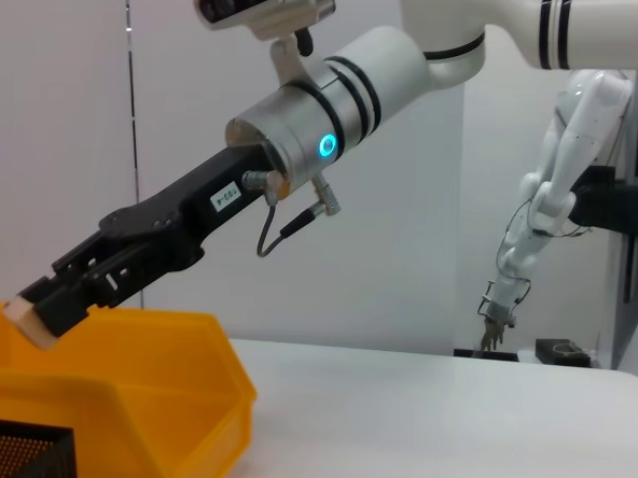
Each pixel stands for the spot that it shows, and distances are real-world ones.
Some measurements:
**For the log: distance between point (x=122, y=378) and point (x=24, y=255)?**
A string stretched from point (x=122, y=378) to point (x=24, y=255) would measure 42.2 cm.

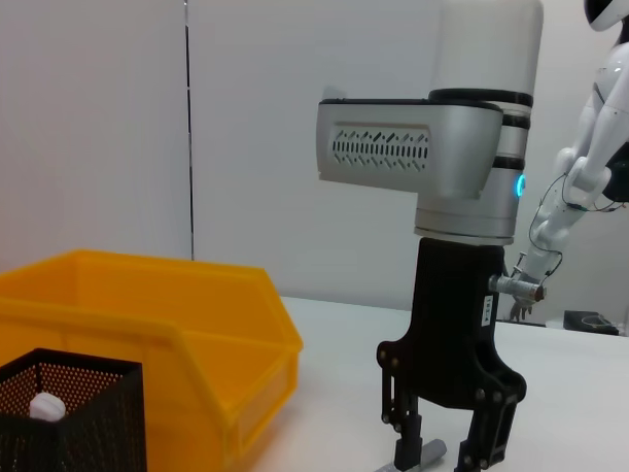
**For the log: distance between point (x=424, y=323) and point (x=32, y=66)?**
A string stretched from point (x=424, y=323) to point (x=32, y=66) would measure 46.1 cm.

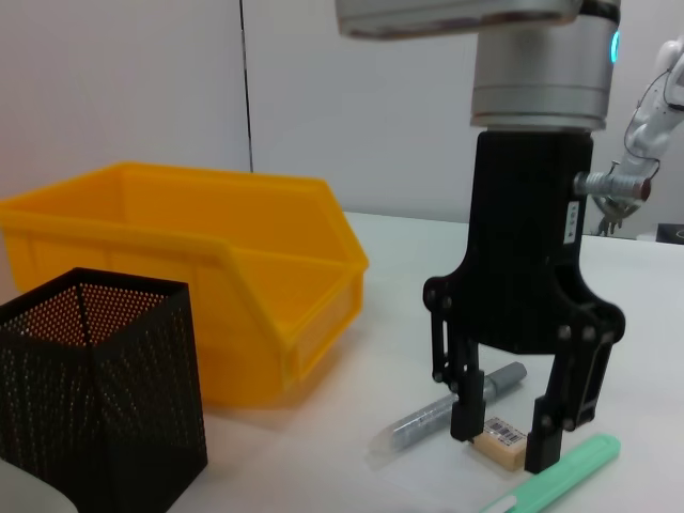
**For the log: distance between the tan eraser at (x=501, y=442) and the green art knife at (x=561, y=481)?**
A string stretched from the tan eraser at (x=501, y=442) to the green art knife at (x=561, y=481) would measure 3.6 cm.

